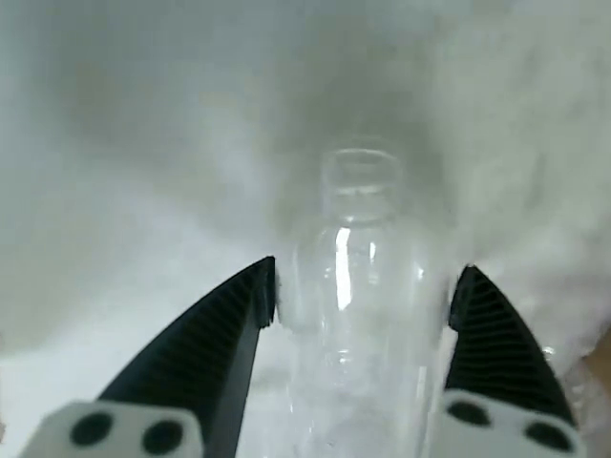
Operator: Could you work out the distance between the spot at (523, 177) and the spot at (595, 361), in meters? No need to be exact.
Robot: 0.08 meters
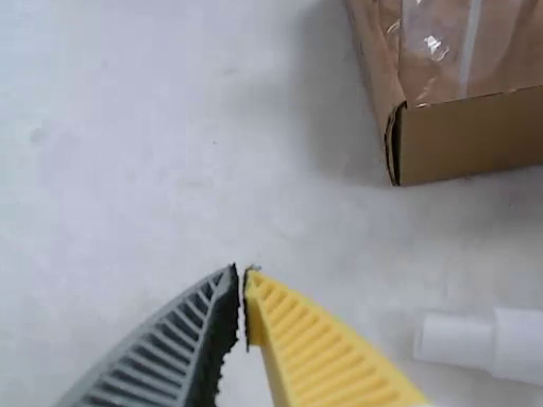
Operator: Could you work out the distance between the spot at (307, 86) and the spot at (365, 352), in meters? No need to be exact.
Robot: 0.23 meters
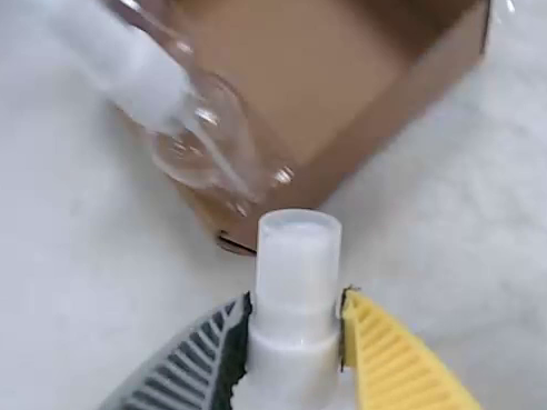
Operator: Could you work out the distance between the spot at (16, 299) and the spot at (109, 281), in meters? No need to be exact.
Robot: 0.07 meters
